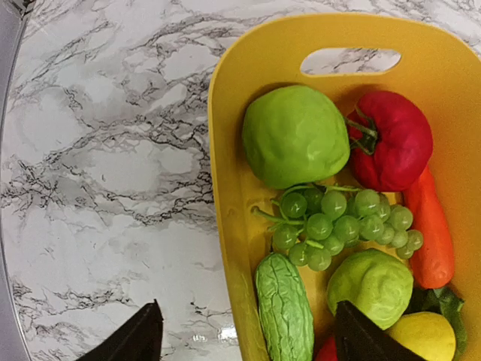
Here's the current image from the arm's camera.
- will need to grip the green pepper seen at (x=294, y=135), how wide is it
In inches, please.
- 2.8 in
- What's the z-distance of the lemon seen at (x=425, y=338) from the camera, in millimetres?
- 146 mm
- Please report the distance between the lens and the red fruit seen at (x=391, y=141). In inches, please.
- 6.2 in
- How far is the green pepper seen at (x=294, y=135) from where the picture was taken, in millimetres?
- 147 mm
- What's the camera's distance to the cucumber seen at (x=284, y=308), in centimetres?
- 17.1 cm
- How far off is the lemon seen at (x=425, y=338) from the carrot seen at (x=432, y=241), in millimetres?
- 86 mm
